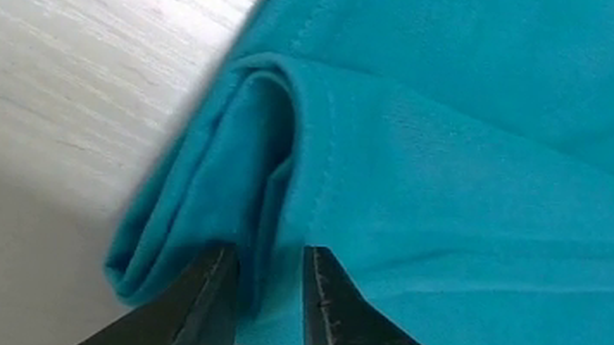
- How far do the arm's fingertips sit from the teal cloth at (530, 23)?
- 3.5 inches
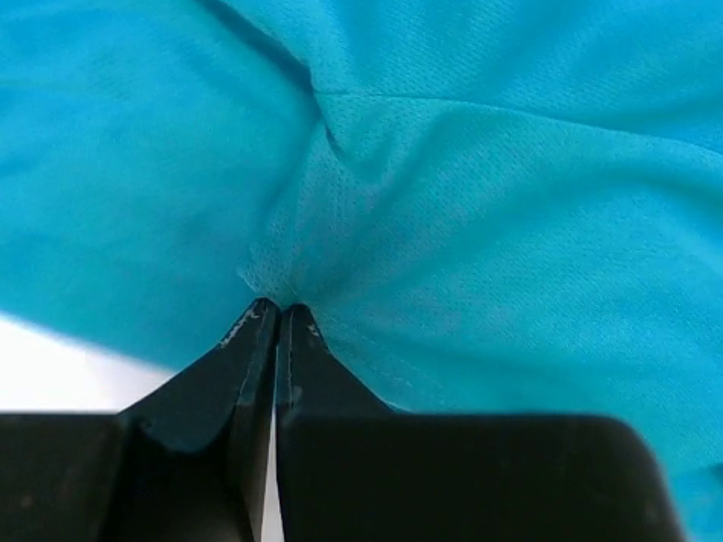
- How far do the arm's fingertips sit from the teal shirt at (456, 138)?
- 2.5 inches
